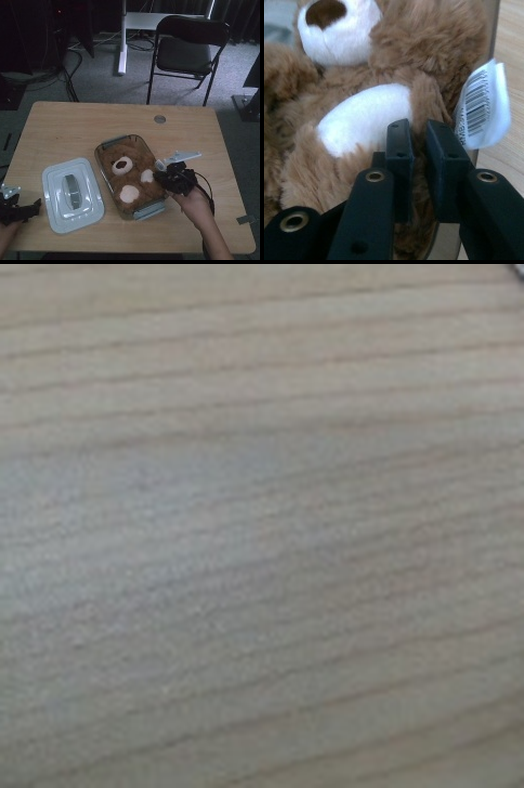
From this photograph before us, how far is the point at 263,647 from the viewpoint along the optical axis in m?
0.102

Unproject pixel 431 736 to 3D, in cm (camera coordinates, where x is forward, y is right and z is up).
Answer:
(9.9, 1.9, -2.3)

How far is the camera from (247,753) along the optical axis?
9.7 cm

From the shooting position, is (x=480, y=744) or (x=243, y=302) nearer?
(x=480, y=744)

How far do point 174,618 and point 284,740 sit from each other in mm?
19

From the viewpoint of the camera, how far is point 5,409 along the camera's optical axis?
0.113m

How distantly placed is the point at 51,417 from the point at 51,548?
0.060 ft

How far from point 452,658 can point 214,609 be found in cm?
2.8

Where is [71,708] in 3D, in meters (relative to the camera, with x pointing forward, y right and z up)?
(0.097, -0.021, -0.020)

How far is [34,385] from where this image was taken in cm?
11.5

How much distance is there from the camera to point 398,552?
0.355 ft

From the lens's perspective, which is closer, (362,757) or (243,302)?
(362,757)

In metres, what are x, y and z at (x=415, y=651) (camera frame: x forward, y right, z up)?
(0.103, 0.017, -0.014)

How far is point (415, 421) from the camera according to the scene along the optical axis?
0.116 metres

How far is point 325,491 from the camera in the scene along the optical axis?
0.111 metres

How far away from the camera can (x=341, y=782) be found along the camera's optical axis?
96 millimetres

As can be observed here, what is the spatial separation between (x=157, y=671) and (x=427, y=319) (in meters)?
0.061

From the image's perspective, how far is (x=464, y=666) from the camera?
0.337 ft

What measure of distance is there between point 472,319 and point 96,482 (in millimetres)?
56
